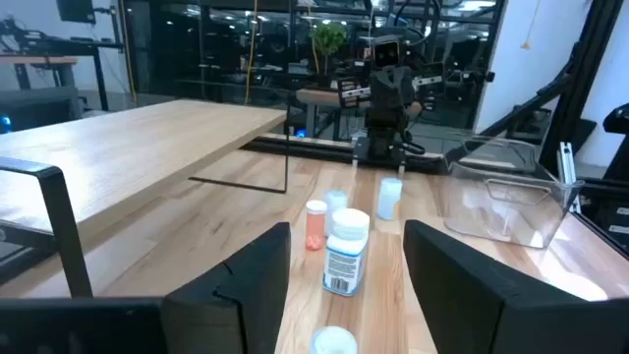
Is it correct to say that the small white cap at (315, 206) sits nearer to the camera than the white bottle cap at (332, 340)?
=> No
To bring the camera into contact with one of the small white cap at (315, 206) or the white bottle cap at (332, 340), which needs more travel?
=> The small white cap
